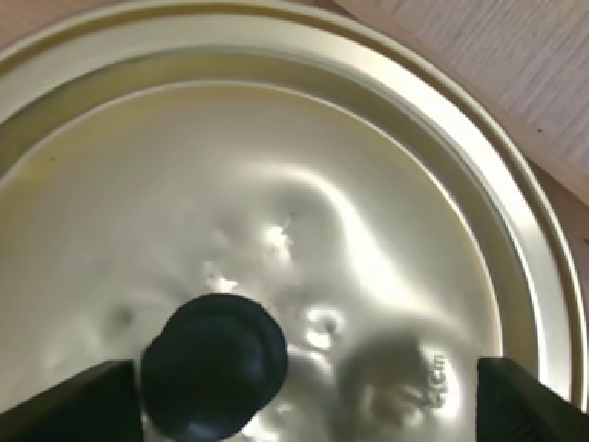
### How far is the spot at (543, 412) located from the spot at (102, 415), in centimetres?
roughly 7.3 cm

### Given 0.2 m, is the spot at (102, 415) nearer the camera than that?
yes

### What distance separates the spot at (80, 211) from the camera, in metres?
roughly 0.142 m

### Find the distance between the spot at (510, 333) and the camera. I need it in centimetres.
roughly 13.9 cm

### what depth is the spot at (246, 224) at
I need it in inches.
roughly 5.5 in

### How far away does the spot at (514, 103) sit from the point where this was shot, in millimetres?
roughly 208 mm

